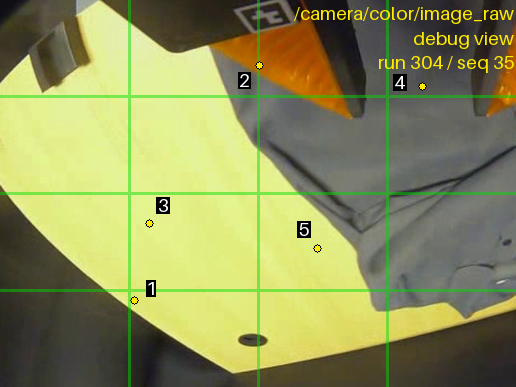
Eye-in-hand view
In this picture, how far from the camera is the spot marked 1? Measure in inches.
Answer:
20.8
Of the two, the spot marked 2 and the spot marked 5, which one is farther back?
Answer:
spot marked 5
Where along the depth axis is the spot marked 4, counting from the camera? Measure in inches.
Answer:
10.4
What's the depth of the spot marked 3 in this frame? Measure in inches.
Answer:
16.3
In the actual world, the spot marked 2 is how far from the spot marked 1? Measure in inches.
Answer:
20.2
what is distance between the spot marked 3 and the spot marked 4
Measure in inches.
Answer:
13.2
